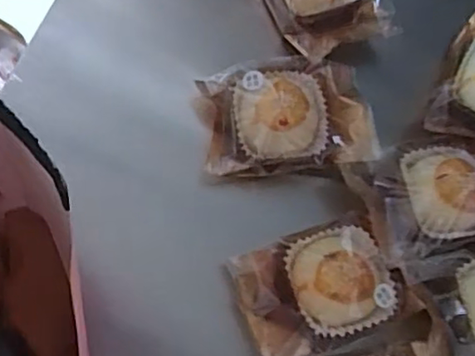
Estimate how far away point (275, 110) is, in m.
0.418
